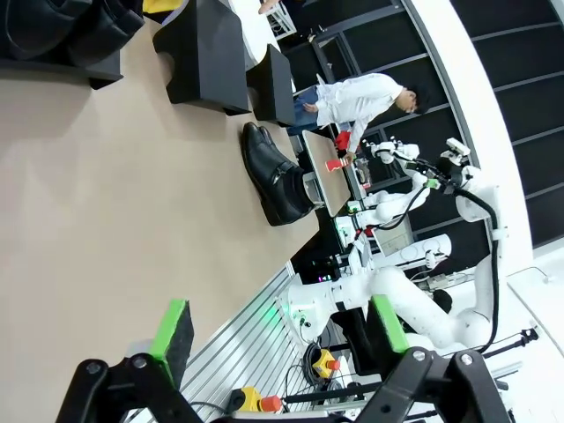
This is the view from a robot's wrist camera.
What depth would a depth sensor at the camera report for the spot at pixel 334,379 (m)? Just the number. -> 1.15
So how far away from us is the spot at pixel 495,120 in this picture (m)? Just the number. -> 3.40
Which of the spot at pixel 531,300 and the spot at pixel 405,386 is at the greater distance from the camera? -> spot at pixel 531,300
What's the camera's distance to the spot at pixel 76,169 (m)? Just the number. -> 0.31
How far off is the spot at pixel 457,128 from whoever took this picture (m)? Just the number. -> 3.79
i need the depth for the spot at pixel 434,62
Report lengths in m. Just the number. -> 3.70
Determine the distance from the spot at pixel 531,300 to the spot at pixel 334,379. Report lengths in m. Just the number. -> 3.00
